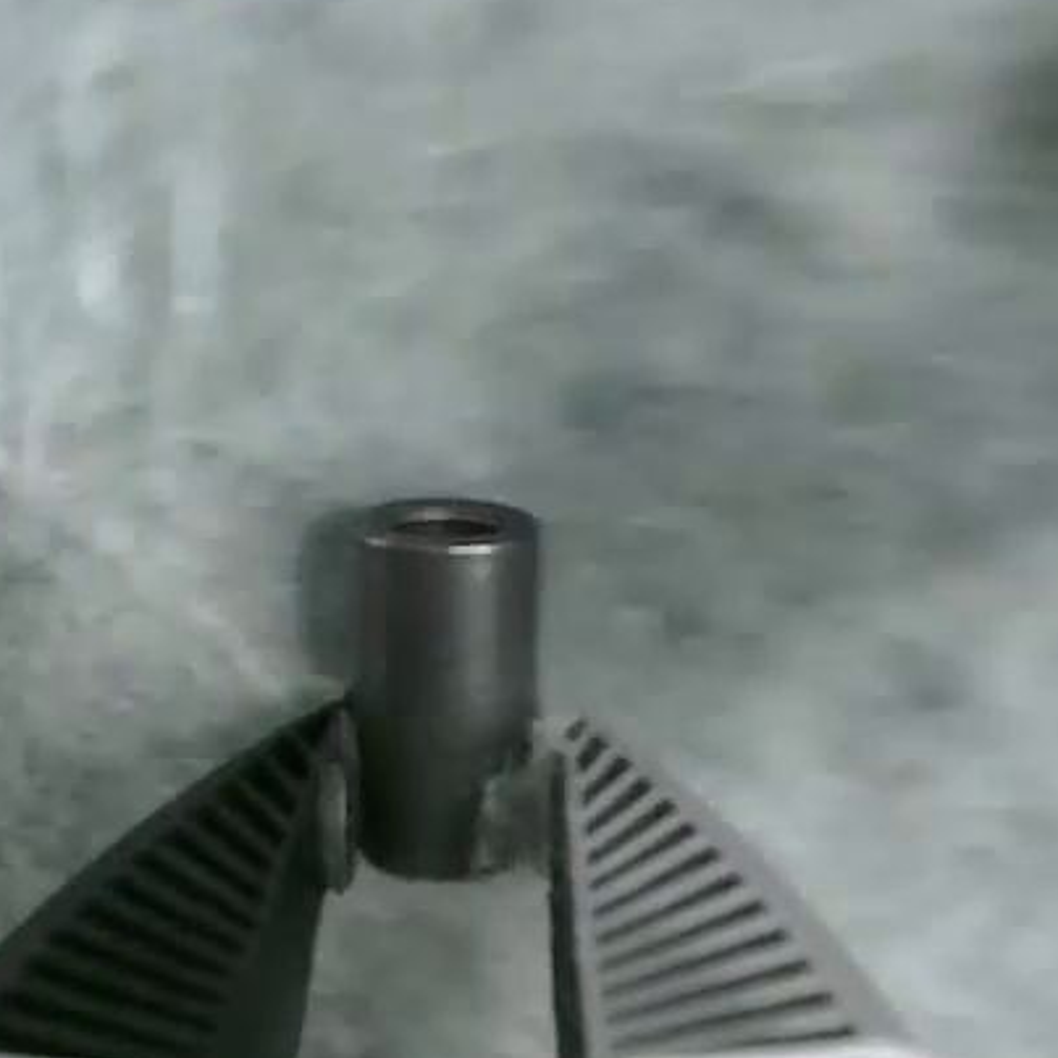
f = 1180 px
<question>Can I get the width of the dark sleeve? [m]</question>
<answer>around 0.019 metres</answer>
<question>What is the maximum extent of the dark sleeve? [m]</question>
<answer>around 0.038 metres</answer>
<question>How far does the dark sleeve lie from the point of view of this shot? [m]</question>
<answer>around 0.109 metres</answer>
